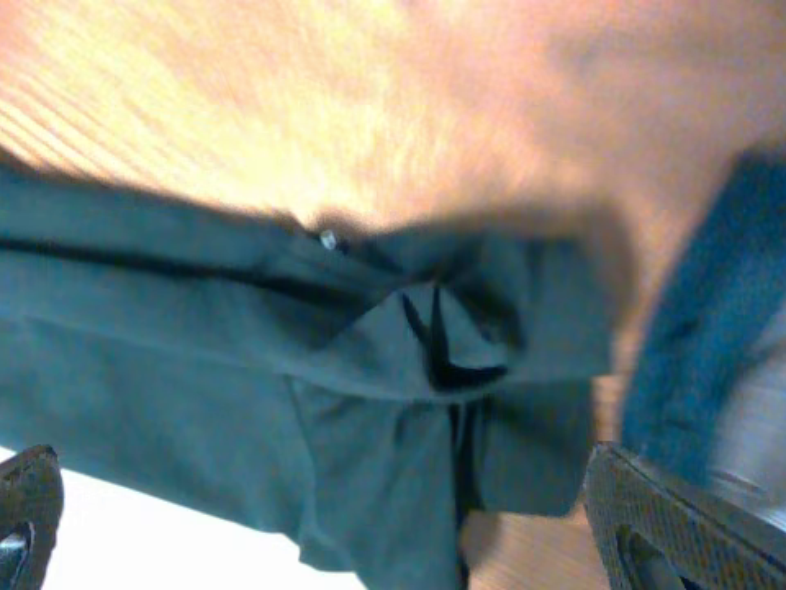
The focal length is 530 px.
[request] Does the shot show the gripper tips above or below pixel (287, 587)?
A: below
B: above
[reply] B
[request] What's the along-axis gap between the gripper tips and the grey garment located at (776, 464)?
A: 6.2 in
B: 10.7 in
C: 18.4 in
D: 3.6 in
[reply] D
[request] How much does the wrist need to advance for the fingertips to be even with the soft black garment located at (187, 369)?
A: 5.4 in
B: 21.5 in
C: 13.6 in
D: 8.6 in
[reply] D
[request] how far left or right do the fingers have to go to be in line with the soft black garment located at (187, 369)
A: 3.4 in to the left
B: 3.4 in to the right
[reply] A
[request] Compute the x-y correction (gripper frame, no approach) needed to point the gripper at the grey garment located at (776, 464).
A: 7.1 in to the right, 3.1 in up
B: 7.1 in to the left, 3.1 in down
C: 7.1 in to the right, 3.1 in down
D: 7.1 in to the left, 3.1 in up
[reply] C
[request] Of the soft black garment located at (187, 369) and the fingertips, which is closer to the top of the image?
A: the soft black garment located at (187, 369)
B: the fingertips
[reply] A
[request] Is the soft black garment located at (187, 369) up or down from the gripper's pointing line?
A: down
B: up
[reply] A
